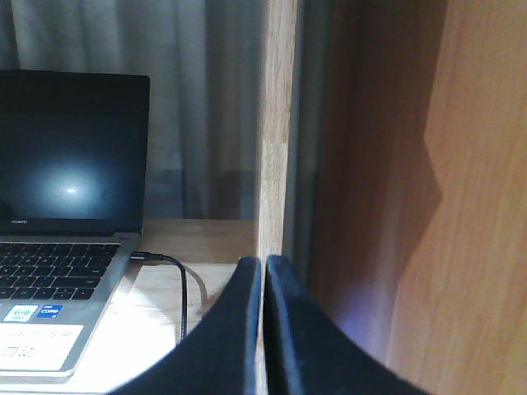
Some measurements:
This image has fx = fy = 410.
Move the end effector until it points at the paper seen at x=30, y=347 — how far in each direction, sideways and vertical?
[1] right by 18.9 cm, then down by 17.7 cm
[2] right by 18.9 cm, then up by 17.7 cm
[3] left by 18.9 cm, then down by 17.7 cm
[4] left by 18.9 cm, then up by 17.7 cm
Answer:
3
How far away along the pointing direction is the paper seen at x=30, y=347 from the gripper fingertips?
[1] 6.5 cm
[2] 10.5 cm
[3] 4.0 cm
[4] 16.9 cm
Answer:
4
